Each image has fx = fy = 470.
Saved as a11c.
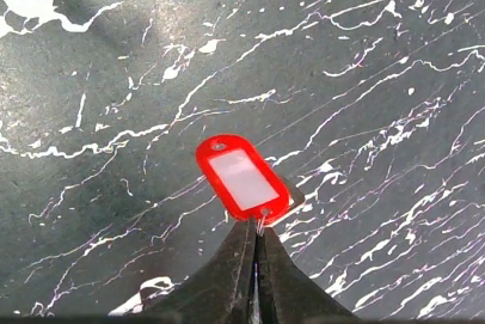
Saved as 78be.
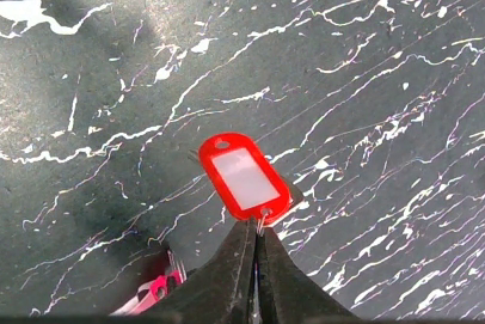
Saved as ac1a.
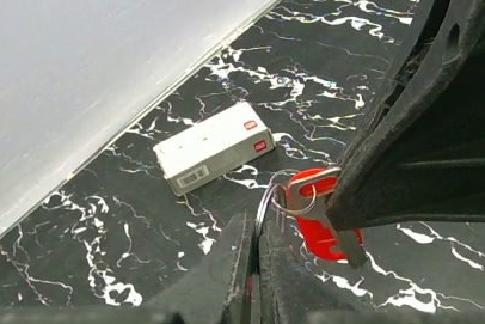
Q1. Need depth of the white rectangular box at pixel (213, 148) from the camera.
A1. The white rectangular box at pixel (213, 148) sits 46.7 centimetres from the camera.

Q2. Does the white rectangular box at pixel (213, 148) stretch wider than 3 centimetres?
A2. Yes

